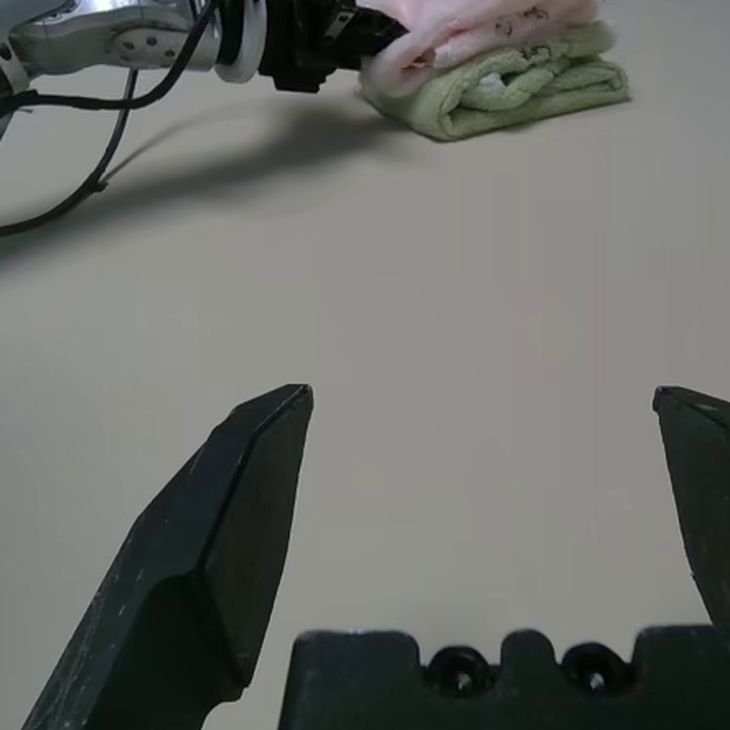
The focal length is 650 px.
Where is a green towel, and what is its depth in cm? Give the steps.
Location: (511, 86)
Edges: (383, 114), (610, 62)
Apparent size = sqrt((610 - 383)^2 + (114 - 62)^2) = 233 px
Actual size: about 17.4 cm
Depth = focal length * actual size / apparent size = 650 * 17.4 / 233 = 48.5 cm
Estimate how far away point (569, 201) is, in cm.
37.1
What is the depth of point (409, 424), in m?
0.24
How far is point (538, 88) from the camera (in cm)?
45.6
